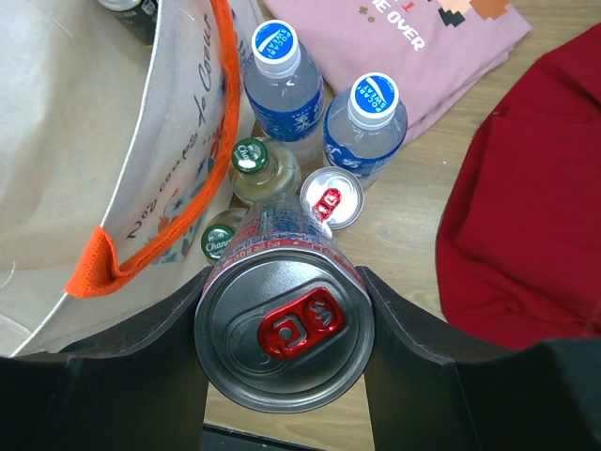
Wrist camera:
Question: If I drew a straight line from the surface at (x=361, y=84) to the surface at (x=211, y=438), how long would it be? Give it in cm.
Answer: Just about 40.7 cm.

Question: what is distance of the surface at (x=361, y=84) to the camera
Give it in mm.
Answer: 228 mm.

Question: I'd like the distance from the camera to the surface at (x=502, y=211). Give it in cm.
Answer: Depth: 38.1 cm.

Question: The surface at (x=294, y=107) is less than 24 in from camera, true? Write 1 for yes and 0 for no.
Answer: 1

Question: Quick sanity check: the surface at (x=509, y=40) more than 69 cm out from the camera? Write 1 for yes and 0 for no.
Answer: 0

